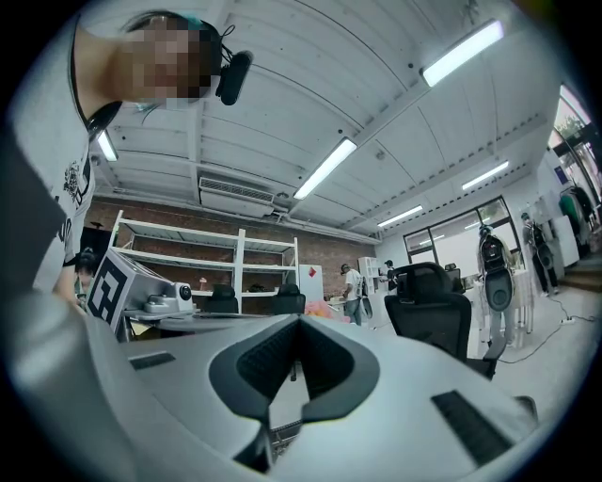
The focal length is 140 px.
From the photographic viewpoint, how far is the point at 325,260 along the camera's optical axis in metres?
3.377

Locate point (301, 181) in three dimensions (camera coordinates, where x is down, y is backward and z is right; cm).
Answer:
(-94.3, -223.3, -0.8)

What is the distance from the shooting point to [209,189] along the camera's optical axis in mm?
1818

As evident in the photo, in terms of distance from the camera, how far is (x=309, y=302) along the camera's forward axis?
2114mm

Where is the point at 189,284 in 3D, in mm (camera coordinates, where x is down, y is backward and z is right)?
(716, -1815, -1745)

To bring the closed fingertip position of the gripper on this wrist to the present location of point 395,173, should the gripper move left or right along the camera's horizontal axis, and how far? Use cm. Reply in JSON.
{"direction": "right", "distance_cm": 161.8}

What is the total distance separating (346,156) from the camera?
1412 mm

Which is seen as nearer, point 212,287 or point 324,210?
point 212,287

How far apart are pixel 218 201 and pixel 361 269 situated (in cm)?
375.6

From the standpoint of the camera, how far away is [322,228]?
3151 mm

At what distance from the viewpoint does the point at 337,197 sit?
107.19 inches

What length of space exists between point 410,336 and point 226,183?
8.187 ft

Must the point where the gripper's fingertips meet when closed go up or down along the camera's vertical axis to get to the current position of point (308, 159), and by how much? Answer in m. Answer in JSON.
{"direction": "up", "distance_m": 1.154}

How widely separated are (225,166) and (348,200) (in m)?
2.361

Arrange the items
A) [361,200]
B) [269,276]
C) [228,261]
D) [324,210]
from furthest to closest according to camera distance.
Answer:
[324,210] > [361,200] > [269,276] > [228,261]

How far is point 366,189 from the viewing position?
2517mm

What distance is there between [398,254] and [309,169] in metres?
3.641

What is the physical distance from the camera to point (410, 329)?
1.771ft

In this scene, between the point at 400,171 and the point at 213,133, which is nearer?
the point at 213,133

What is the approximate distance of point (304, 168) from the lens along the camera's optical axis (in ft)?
6.528

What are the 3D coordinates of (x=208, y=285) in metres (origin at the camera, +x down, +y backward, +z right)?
(0.748, -1.964, -1.488)

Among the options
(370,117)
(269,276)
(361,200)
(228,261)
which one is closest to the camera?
(370,117)

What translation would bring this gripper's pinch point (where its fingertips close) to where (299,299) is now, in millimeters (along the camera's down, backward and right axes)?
(803, -1791, -26)

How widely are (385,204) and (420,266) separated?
9.579 feet

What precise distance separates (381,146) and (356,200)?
1310mm

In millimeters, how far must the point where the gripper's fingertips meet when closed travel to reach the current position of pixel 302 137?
1890

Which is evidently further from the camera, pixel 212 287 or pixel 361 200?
pixel 361 200
